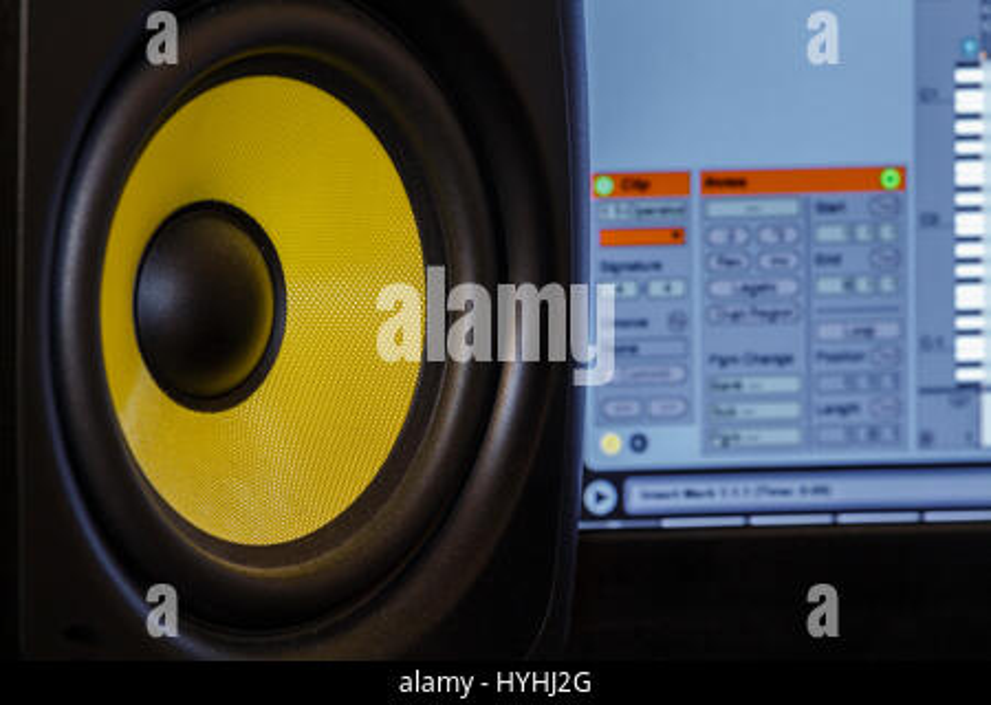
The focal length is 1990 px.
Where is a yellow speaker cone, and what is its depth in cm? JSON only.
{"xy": [322, 329], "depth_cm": 53.8}
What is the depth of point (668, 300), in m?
0.60
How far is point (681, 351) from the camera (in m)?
0.60
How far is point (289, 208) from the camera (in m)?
0.53
